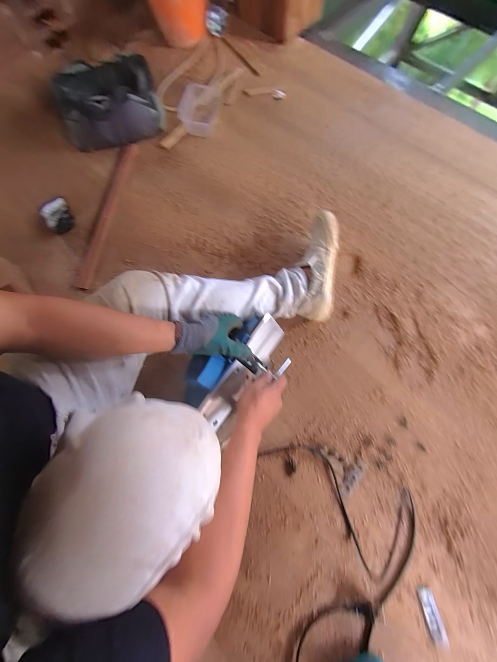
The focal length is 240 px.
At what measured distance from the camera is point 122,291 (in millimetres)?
445

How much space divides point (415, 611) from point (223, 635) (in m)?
0.38

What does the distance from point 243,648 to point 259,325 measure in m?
0.62

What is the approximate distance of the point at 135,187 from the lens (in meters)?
0.75

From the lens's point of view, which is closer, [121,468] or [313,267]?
[121,468]

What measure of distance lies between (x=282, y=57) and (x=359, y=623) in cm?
162.1

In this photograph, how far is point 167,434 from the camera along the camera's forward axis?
0.19 metres

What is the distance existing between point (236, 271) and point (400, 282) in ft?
1.47

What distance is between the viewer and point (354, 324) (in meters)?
0.63

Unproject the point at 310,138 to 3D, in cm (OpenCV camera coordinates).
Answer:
(20.6, -64.2, 79.5)

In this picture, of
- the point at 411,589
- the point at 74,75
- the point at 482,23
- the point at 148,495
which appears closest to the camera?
the point at 148,495

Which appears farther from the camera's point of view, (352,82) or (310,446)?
(352,82)

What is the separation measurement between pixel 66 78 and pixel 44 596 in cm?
120.3

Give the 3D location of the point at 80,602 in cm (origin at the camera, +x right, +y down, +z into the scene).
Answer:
(-12.4, 20.0, 17.5)

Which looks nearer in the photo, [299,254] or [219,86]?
[299,254]

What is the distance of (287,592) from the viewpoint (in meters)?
0.48

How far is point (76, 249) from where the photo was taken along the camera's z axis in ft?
2.39

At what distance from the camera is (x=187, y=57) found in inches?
34.76

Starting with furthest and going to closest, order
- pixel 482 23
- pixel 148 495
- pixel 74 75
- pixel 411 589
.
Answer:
pixel 482 23
pixel 74 75
pixel 411 589
pixel 148 495

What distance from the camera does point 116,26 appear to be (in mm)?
871

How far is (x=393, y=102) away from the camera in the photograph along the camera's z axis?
0.79 metres

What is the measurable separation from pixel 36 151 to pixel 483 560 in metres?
1.67

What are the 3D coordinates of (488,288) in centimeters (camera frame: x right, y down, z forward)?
(63.2, -11.3, 62.9)
